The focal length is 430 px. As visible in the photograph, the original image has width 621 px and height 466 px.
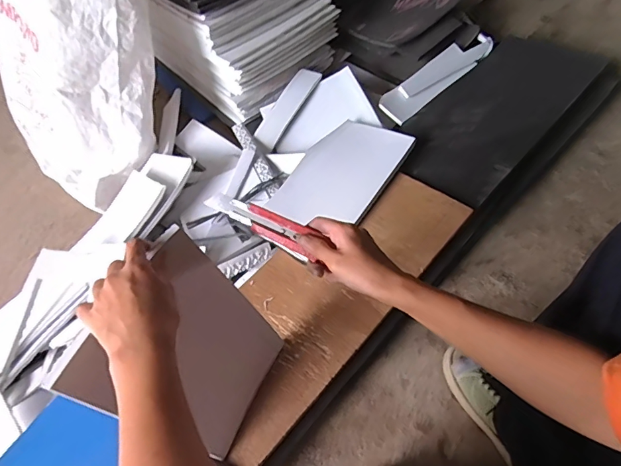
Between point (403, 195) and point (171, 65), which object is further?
point (171, 65)

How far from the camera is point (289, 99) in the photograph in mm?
1000

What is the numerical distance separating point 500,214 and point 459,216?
14.5 cm

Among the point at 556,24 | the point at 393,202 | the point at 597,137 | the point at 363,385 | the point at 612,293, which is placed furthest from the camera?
the point at 556,24

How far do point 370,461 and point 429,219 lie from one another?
1.281 ft

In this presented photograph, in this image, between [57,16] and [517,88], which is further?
[517,88]

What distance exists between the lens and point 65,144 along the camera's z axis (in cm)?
92.2

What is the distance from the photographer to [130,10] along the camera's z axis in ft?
2.48

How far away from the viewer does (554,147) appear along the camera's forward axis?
2.844 ft

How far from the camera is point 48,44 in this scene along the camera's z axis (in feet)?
2.52

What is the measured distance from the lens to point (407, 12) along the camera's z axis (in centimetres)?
105.3

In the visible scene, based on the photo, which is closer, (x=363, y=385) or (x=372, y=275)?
(x=372, y=275)

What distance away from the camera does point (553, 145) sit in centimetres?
86.9

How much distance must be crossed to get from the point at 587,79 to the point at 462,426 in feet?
2.58

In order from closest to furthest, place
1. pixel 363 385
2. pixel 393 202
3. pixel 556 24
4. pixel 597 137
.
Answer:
1. pixel 363 385
2. pixel 393 202
3. pixel 597 137
4. pixel 556 24

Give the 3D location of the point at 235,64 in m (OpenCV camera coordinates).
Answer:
(-0.146, -0.340, 0.882)

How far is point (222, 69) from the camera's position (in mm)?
943

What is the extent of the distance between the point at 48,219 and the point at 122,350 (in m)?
0.79

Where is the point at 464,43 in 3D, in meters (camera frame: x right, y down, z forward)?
(0.393, -0.482, 1.046)

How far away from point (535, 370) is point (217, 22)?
80.5cm

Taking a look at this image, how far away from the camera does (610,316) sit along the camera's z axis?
0.37 m

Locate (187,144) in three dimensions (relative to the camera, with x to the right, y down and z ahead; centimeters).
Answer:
(-27.8, -20.5, 102.8)

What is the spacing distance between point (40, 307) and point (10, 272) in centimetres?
24.0
